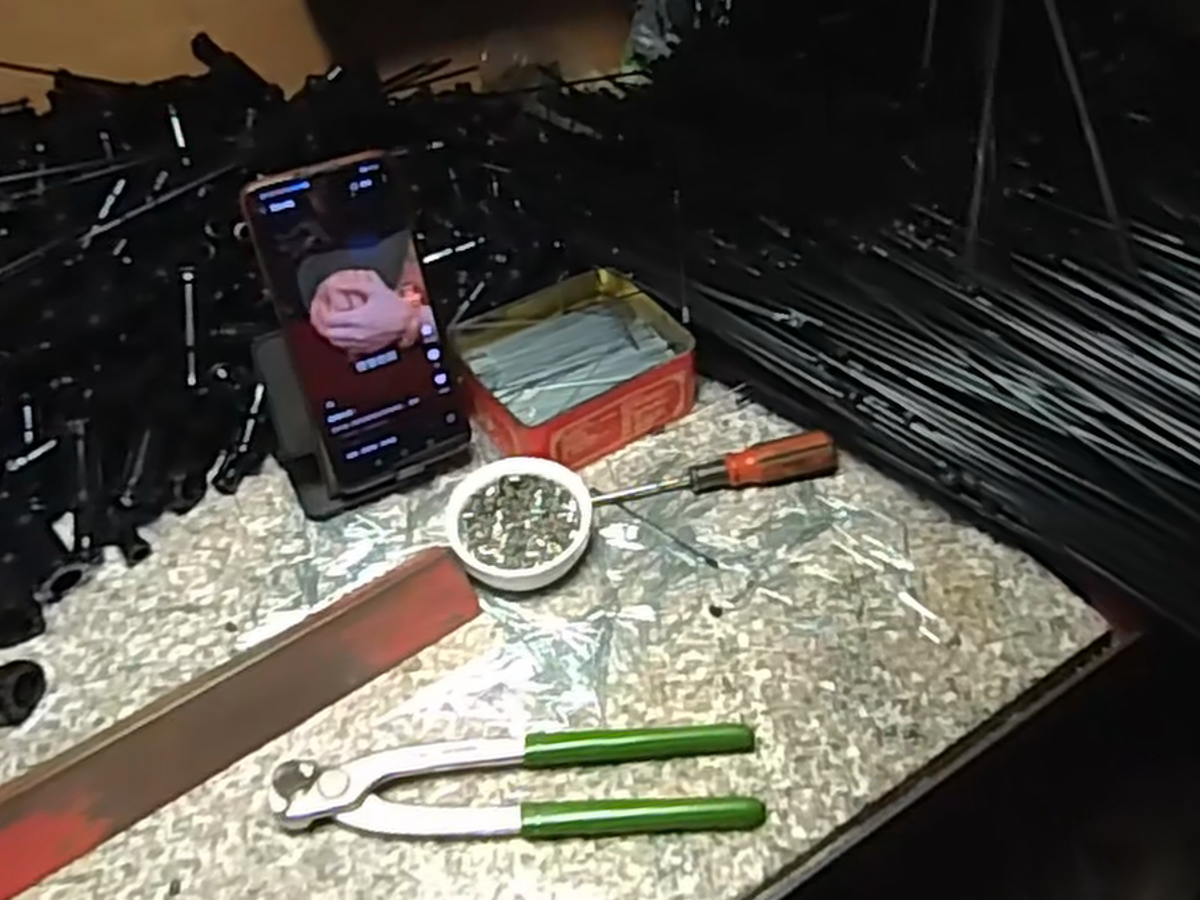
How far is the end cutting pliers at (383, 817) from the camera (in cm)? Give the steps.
Edge pixels: (274, 773), (755, 751)
True size parallel to the image plane: about 20.2 cm
Size in the image = sqrt((755 - 274)^2 + (773 - 751)^2) = 482 px
Focal length: about 990 px
Depth = focal length * true size / size in the image = 990 * 20.2 / 482 = 41.5 cm
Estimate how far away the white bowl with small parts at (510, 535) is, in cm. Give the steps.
Edge pixels: (443, 526), (594, 526)
True size parallel to the image plane: about 7.7 cm
Size in the image = 594 - 443 = 151 px
Depth = focal length * true size / size in the image = 990 * 7.7 / 151 = 50.5 cm
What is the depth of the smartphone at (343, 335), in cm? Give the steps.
Edge pixels: (296, 169), (386, 495)
True size parallel to the image plane: about 17.4 cm
Size in the image = sqrt((386 - 296)^2 + (495 - 169)^2) = 338 px
Depth = focal length * true size / size in the image = 990 * 17.4 / 338 = 51.0 cm
